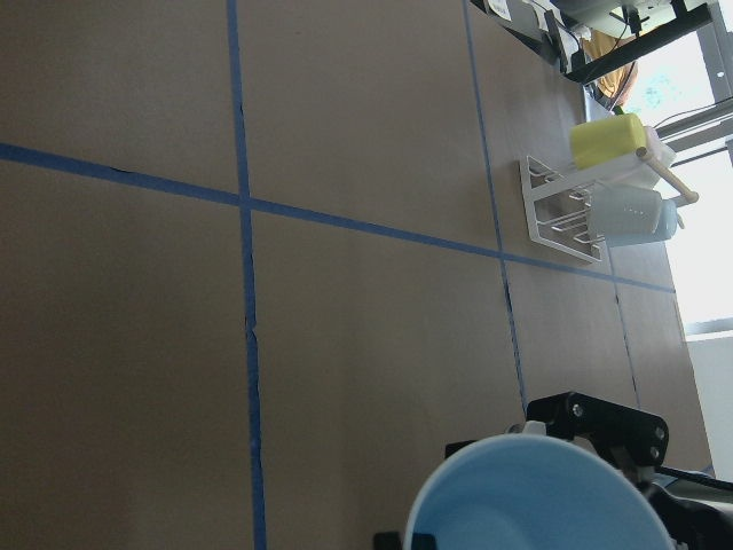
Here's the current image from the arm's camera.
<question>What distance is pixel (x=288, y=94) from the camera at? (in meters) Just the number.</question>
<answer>0.484</answer>
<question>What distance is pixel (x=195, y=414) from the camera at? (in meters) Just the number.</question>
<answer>0.358</answer>
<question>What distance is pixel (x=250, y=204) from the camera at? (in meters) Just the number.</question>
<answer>0.428</answer>
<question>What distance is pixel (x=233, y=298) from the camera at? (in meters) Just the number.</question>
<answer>0.397</answer>
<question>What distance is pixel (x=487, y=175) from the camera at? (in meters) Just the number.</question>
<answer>0.722</answer>
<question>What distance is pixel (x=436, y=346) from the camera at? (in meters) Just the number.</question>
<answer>0.563</answer>
